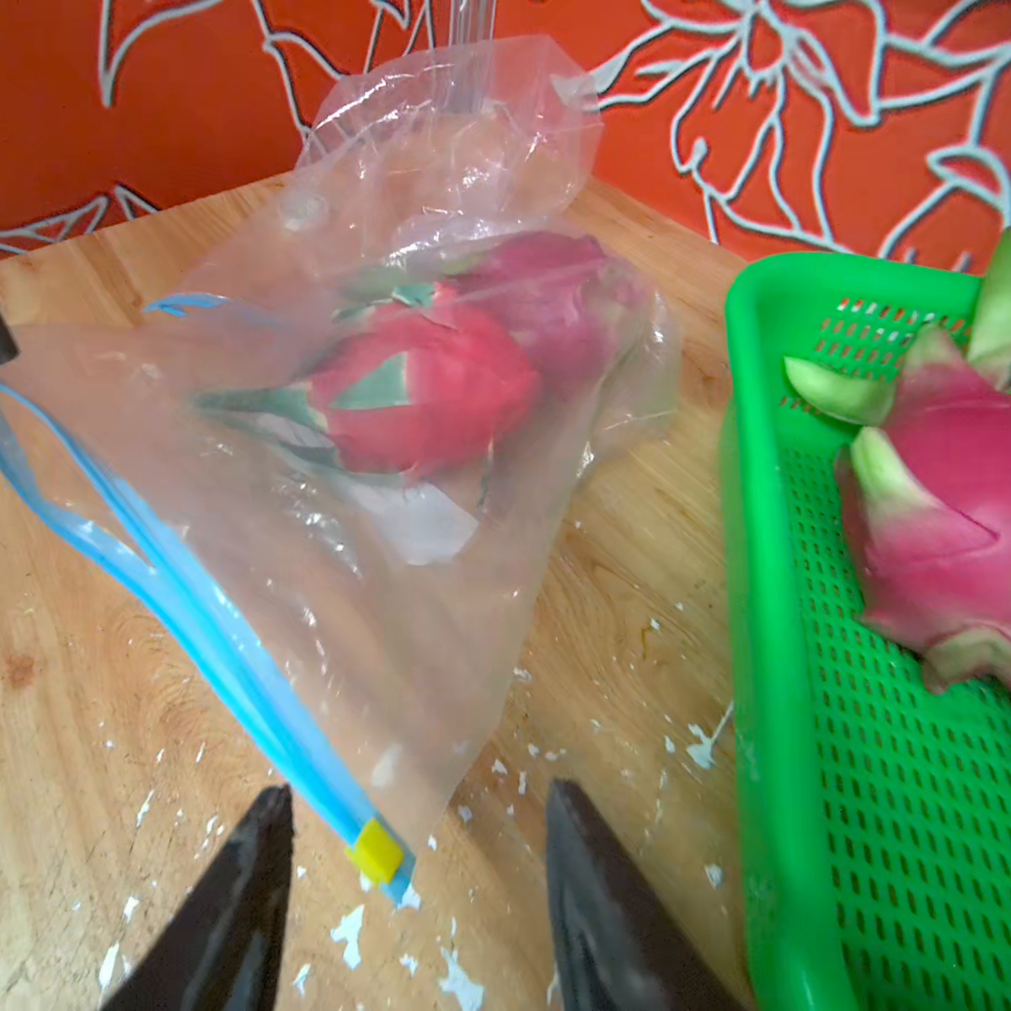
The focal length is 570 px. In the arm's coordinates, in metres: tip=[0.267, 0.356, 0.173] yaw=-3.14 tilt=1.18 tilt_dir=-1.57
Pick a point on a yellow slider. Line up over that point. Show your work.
Yellow slider: pixel (375, 849)
Spot straight below the gripper: (417, 929)
Error right in the picture ≈ -0.012 m
Error up in the picture ≈ 0.010 m
Picture right, in the arm's axes = (cos(yaw), sin(yaw)) = (cos(-3.14), sin(-3.14)) = (-1.000, -0.002)
Picture up, in the arm's axes = (-sin(yaw), cos(yaw)) = (0.002, -1.000)
Move = error right × picture right + error up × picture up = -0.012 × (-1.000, -0.002) + 0.010 × (0.002, -1.000) = (0.012, -0.010) m
New position = tip + move = (0.267, 0.356) + (0.012, -0.010) = (0.279, 0.346) m
Distance to move = √(0.012² + (-0.010)²) = 0.016 m
Already lined up (within 0.02 m)? 0.016 < 0.02, so yes
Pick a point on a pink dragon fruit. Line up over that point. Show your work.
Pink dragon fruit: pixel (425, 393)
Spot straight below the gripper: (417, 929)
Error right in the picture ≈ 0.000 m
Error up in the picture ≈ 0.190 m
Picture right, in the arm's axes = (cos(yaw), sin(yaw)) = (cos(-3.14), sin(-3.14)) = (-1.000, -0.002)
Picture up, in the arm's axes = (-sin(yaw), cos(yaw)) = (0.002, -1.000)
Move = error right × picture right + error up × picture up = 0.000 × (-1.000, -0.002) + 0.190 × (0.002, -1.000) = (0.000, -0.190) m
New position = tip + move = (0.267, 0.356) + (0.000, -0.190) = (0.267, 0.166) m
Distance to move = √(0.000² + (-0.190)²) = 0.190 m
Already lined up (within 0.02 m)? 0.190 ≥ 0.02, so no
